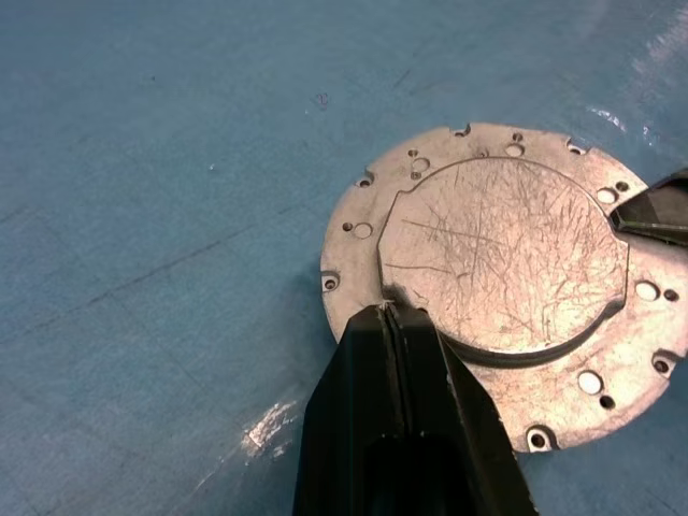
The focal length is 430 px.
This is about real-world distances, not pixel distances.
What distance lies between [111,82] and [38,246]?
8.9cm

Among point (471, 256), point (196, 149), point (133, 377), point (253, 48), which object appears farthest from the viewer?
point (253, 48)

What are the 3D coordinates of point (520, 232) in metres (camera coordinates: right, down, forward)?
(0.046, -0.008, 0.110)

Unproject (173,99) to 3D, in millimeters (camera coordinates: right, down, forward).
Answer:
(-76, -73, 189)

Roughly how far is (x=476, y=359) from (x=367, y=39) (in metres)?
0.190

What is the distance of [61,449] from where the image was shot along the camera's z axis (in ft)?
0.381

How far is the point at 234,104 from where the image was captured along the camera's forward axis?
19.1 cm

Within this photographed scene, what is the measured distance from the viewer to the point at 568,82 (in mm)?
234

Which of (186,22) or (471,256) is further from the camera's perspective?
(186,22)

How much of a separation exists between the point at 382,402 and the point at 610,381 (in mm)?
63

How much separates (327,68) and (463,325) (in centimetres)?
16.1

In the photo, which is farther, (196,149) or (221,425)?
(196,149)

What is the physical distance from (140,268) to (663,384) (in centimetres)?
15.3

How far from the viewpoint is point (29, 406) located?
12.0 cm

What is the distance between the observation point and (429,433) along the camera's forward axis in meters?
0.061

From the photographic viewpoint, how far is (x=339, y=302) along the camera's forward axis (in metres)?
0.111

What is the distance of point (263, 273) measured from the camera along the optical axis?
0.500 ft

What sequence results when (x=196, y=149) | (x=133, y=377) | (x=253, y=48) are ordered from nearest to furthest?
(x=133, y=377), (x=196, y=149), (x=253, y=48)

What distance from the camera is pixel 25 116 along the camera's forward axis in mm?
174

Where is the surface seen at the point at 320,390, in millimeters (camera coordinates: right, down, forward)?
(-4, 23, 77)

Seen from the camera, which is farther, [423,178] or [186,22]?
[186,22]

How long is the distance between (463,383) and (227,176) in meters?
0.132

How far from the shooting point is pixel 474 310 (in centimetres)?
10.1
